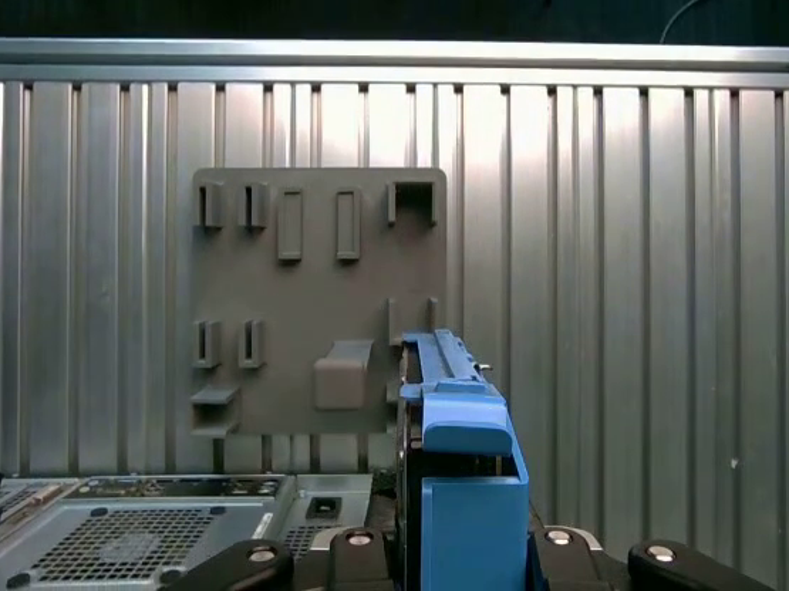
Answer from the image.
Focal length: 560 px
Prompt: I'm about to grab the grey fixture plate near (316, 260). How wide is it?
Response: Just about 7.9 in.

